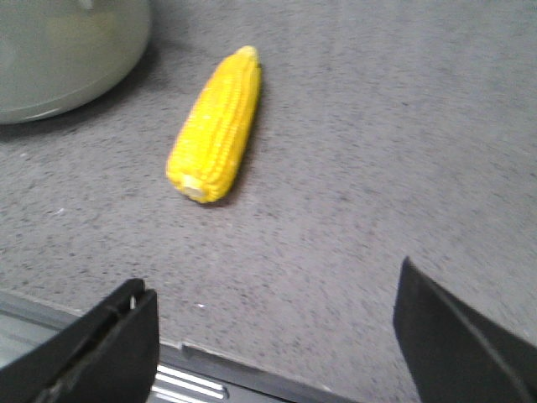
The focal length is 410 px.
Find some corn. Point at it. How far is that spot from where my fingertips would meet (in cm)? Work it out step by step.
Where the fingertips would meet: pixel (276, 305), depth ≈ 11.7 cm
Corn: pixel (205, 155), depth ≈ 30.5 cm
Forward = object depth − fingertip depth = 30.5 − 11.7 = 18.8 cm
Right of the fingertips ≈ -4.7 cm
Down from the fingertips ≈ -5.8 cm
Distance = √(forward² + right² + down²) = √(18.8² + (-4.7)² + (-5.8)²) = 20.2 cm
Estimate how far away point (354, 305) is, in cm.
28.8
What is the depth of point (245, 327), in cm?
27.8
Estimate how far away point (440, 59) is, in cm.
44.6
